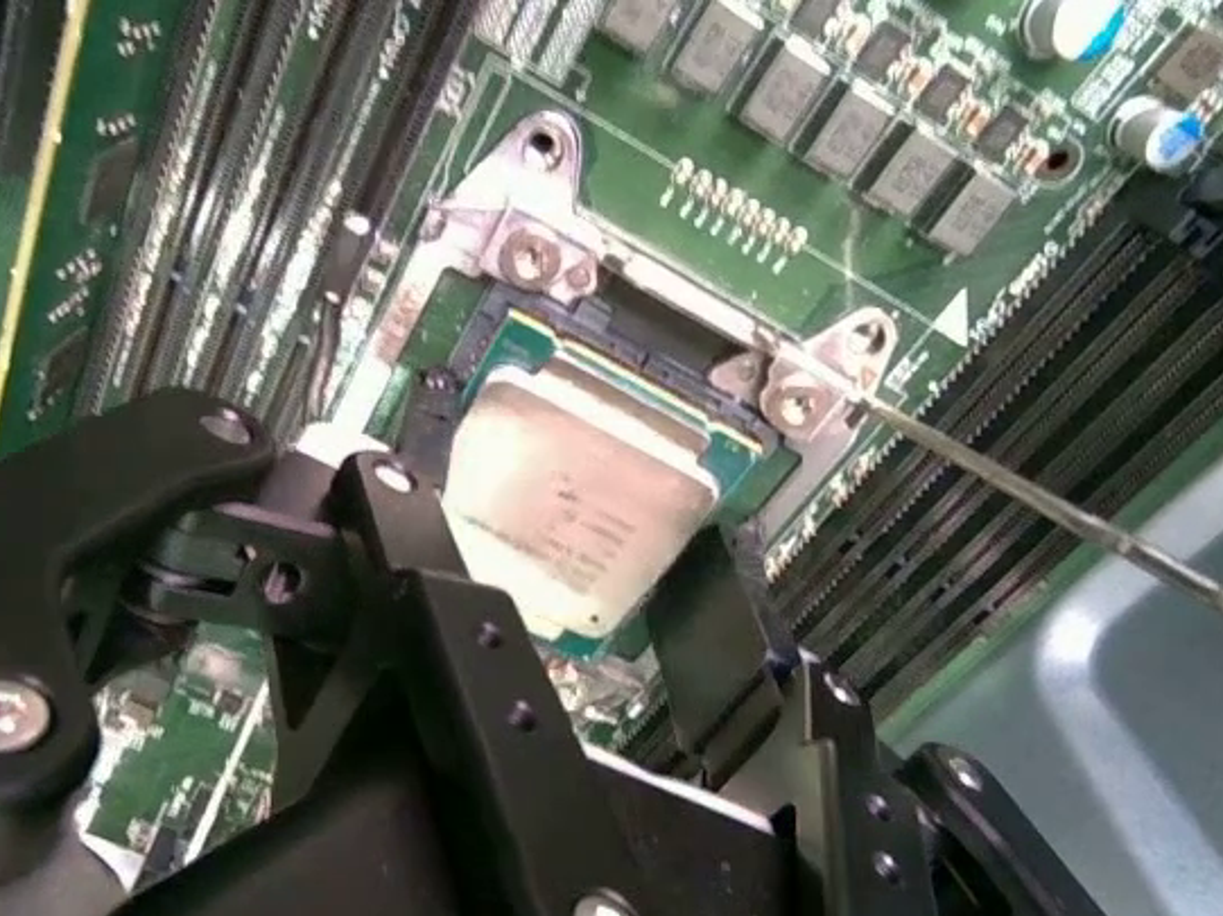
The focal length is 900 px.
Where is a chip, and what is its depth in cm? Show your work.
Position in the image: (114, 170)
Edges: (98, 221), (122, 141)
Apparent size = sqrt((122 - 98)^2 + (221 - 141)^2) = 84 px
Physical size ≈ 1.1 cm
Depth = focal length * physical size / apparent size = 900 * 1.1 / 84 = 11.8 cm
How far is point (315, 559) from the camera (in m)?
0.105
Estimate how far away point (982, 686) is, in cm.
16.9
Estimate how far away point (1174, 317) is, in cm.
12.8
